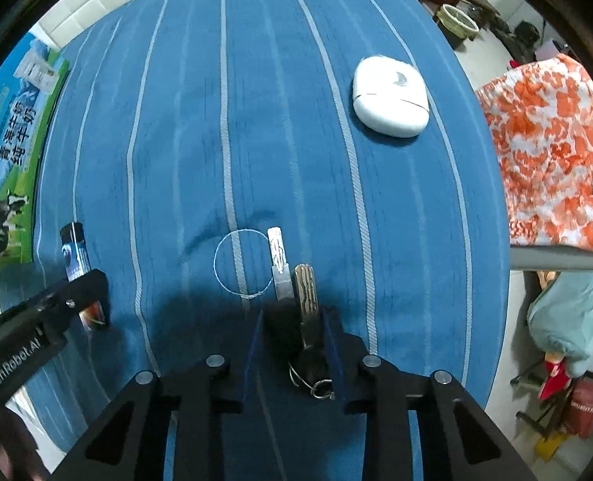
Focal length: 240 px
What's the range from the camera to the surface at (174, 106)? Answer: 124 mm
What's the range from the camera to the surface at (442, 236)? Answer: 122 mm
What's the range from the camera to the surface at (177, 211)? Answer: 122 mm
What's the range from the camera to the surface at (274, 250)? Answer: 119 mm
